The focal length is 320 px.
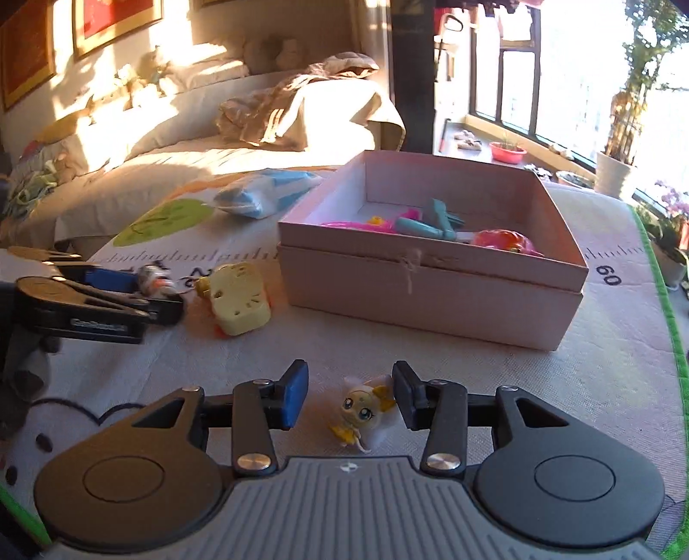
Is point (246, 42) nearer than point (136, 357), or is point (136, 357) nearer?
point (136, 357)

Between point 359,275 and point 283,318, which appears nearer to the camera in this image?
point 359,275

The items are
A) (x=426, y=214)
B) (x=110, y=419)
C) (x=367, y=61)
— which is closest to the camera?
(x=110, y=419)

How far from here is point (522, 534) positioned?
0.114 feet

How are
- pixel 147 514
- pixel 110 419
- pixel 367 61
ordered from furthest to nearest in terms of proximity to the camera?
1. pixel 367 61
2. pixel 110 419
3. pixel 147 514

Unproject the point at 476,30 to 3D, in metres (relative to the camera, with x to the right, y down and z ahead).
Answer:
(1.498, -3.085, 2.616)

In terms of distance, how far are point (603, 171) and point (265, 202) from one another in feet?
6.261

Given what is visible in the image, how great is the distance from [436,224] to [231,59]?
1579 mm

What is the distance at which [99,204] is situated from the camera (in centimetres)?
92.0

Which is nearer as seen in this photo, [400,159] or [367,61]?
[400,159]

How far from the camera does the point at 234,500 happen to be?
45 millimetres

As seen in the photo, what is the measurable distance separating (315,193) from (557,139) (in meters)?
3.034

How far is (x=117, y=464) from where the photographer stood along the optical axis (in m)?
0.045

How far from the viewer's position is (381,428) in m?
0.138

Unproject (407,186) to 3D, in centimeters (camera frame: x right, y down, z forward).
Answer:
(6.5, -11.9, 34.6)

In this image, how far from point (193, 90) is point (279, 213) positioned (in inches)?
55.20

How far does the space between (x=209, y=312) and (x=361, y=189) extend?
0.701 ft

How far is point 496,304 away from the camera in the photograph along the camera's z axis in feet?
0.584

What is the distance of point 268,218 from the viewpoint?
0.363 m

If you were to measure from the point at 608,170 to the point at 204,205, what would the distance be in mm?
1953

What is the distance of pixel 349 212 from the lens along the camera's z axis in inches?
12.85

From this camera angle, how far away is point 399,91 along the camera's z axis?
4.021 feet

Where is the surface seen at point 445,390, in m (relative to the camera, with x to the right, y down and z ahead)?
(0.028, 0.029, 0.088)
